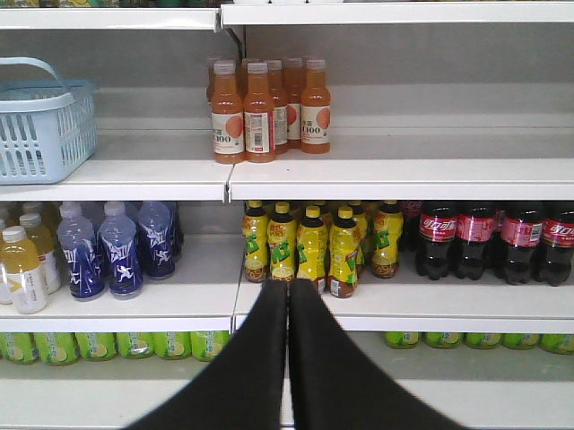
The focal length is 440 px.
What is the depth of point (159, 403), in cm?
103.8
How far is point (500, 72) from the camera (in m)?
1.05
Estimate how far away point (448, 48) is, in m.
1.04
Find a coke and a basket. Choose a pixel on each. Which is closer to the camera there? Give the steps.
Coke: pixel (437, 228), depth: about 98.7 cm
Basket: pixel (47, 116), depth: about 75.4 cm
Depths: 75.4 < 98.7
Closer: basket
